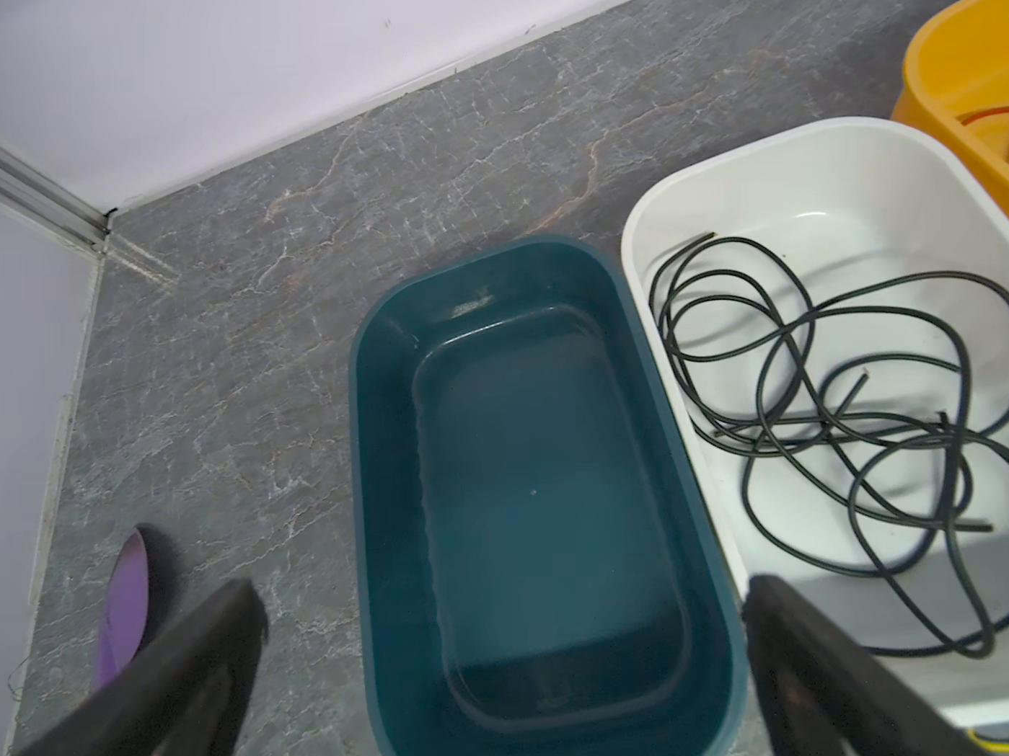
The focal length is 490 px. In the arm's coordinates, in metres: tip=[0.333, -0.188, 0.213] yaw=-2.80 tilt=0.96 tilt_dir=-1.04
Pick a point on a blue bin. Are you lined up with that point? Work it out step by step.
Blue bin: pixel (552, 638)
Going straight down, the gripper lands at: (581, 601)
Gap right in the image ≈ -0.017 m
Gap up in the image ≈ -0.016 m
Image right, in the arm's axes = (cos(yaw), sin(yaw)) = (cos(-2.80), sin(-2.80)) = (-0.942, -0.335)
Image up, in the arm's axes = (-sin(yaw), cos(yaw)) = (0.335, -0.942)
Move = gap right · image right + gap up · image up = -0.017 · (-0.942, -0.335) + (-0.016) · (0.335, -0.942) = (0.011, 0.021) m
Goal = tip + move = (0.333, -0.188) + (0.011, 0.021) = (0.344, -0.167) m
Distance to move = √(0.011² + 0.021²) = 0.024 m
Lined up (within 0.02 m)? 0.024 ≥ 0.02, so no
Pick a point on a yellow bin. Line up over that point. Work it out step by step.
Yellow bin: pixel (976, 59)
Going straight down, the gripper lands at: (581, 601)
Gap right in the image ≈ 0.266 m
Gap up in the image ≈ 0.274 m
Image right, in the arm's axes = (cos(yaw), sin(yaw)) = (cos(-2.80), sin(-2.80)) = (-0.942, -0.335)
Image up, in the arm's axes = (-sin(yaw), cos(yaw)) = (0.335, -0.942)
Move = gap right · image right + gap up · image up = 0.266 · (-0.942, -0.335) + 0.274 · (0.335, -0.942) = (-0.159, -0.347) m
Goal = tip + move = (0.333, -0.188) + (-0.159, -0.347) = (0.174, -0.535) m
Distance to move = √((-0.159)² + (-0.347)²) = 0.382 m
Already lined up (within 0.02 m)? 0.382 ≥ 0.02, so no
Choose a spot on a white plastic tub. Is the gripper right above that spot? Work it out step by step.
White plastic tub: pixel (851, 194)
Going straight down, the gripper lands at: (581, 601)
Gap right in the image ≈ 0.178 m
Gap up in the image ≈ 0.198 m
Image right, in the arm's axes = (cos(yaw), sin(yaw)) = (cos(-2.80), sin(-2.80)) = (-0.942, -0.335)
Image up, in the arm's axes = (-sin(yaw), cos(yaw)) = (0.335, -0.942)
Move = gap right · image right + gap up · image up = 0.178 · (-0.942, -0.335) + 0.198 · (0.335, -0.942) = (-0.101, -0.246) m
Goal = tip + move = (0.333, -0.188) + (-0.101, -0.246) = (0.232, -0.434) m
Distance to move = √((-0.101)² + (-0.246)²) = 0.266 m
Lined up (within 0.02 m)? 0.266 ≥ 0.02, so no
